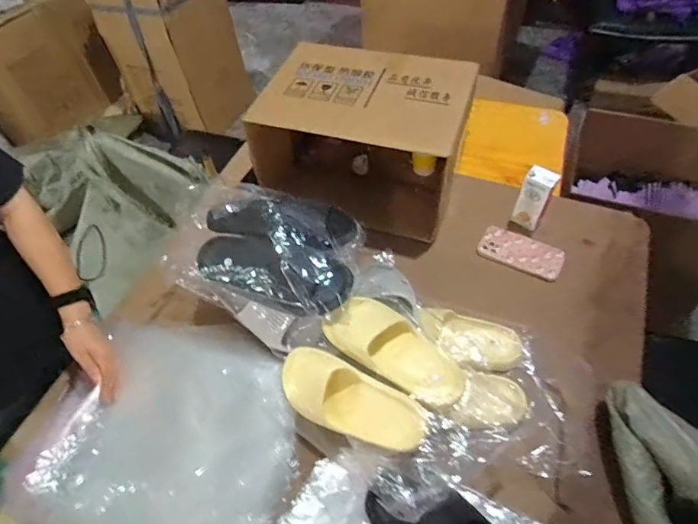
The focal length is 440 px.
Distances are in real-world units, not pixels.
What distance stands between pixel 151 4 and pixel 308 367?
59.89 inches

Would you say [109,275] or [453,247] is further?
[109,275]

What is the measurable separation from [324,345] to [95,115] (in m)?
1.806

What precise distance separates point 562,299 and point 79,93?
206.4 centimetres

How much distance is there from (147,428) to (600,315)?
2.671 ft

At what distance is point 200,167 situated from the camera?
45.49 inches

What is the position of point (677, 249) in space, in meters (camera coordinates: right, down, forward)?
(0.836, -0.032, 1.128)

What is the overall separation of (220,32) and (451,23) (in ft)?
3.039

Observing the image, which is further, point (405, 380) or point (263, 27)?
point (263, 27)

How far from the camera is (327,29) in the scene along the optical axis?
7.996 ft

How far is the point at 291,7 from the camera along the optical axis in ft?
7.678

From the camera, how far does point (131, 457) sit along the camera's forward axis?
0.671 m

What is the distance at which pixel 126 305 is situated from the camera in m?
0.898

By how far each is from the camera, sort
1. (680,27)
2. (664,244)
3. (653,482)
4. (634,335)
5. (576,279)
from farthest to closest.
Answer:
(680,27), (664,244), (576,279), (634,335), (653,482)

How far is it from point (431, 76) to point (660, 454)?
70.4 cm

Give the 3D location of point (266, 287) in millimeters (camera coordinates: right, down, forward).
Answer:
(-130, 40, 693)

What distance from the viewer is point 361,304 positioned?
72.5cm

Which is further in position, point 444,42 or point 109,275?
point 444,42

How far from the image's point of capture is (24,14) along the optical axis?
1.688m

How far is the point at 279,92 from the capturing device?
0.854 meters

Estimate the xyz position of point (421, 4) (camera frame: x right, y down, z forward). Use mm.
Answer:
(293, -1034, 1780)

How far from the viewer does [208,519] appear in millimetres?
623

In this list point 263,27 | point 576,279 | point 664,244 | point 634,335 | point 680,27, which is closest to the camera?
point 634,335
